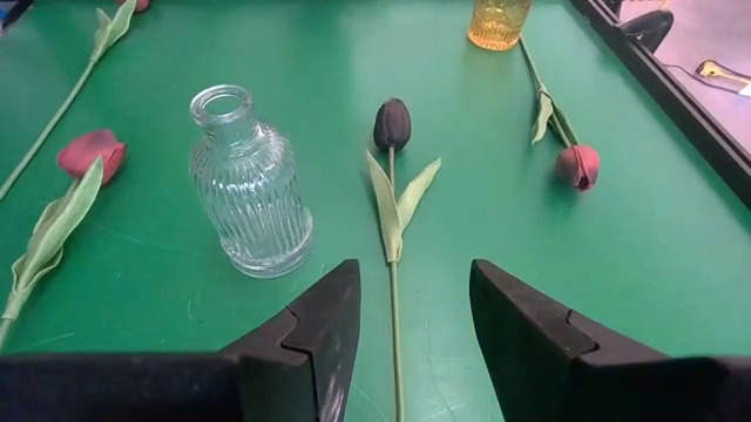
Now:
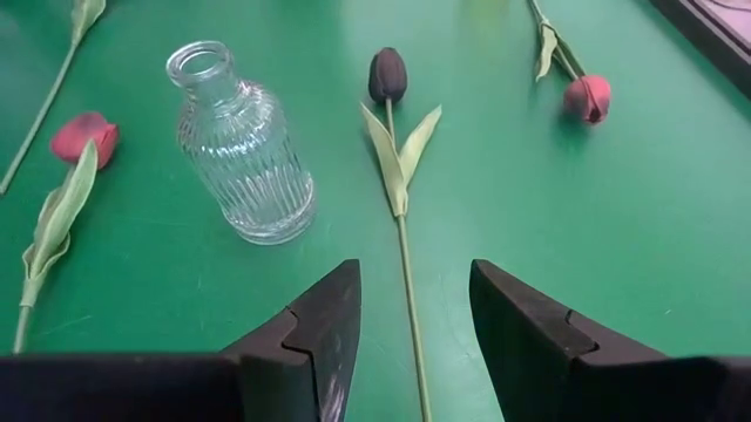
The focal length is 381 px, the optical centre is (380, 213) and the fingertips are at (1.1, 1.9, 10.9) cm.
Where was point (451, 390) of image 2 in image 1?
out of view
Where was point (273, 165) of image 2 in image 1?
[277, 204]
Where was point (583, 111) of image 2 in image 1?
[573, 178]
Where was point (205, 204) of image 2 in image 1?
[204, 231]
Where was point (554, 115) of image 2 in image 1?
[546, 177]
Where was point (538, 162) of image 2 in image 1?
[528, 221]
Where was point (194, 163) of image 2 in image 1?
[201, 193]
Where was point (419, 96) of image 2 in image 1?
[420, 147]
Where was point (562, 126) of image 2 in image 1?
[553, 188]
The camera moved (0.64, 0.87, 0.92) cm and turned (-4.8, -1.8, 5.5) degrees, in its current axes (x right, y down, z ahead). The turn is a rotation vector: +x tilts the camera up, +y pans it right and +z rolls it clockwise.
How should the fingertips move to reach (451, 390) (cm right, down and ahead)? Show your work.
Match in image 1: out of view, so can't triangulate
Depth ≈ 21.1 cm
Right of the camera = (x - centre x) × depth / focal length = (451 - 380) × 21.1 / 381 = 3.9 cm
Down from the camera = (y - centre y) × depth / focal length = (390 - 213) × 21.1 / 381 = 9.8 cm
Offset = (right, down, depth) - fingertips = (3.9, 9.8, 21.1) - (1.1, 1.9, 10.9) = (2.8, 7.9, 10.2) cm
Between the fingers? no
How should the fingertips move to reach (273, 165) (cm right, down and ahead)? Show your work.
Match in image 1: (277, 204)
Lens distortion: small
Without the rotation = (277, 204) rotated by (4.8, 1.8, -5.5) degrees = (287, 182)
Disparity in y = 182 - 165 = 17 px
Pixels from centre = 182 - 213 = -31 px
Depth = (focal length × move down - pixels from centre × move ahead) / disparity = (381 × 0.87 - (-31) × 0.92) / 17 = (331.47 - (-28.52)) / 17 = 359.99 / 17 = 21.2 cm
Right of the camera = (x - centre x) × depth / focal length = (273 - 380) × 21.2 / 381 = -6.0 cm
Down from the camera = (y - centre y) × depth / focal length = (165 - 213) × 21.2 / 381 = -2.7 cm
Offset = (right, down, depth) - fingertips = (-6.0, -2.7, 21.2) - (1.1, 1.9, 10.9) = (-7.1, -4.6, 10.3) cm
Between the fingers? no
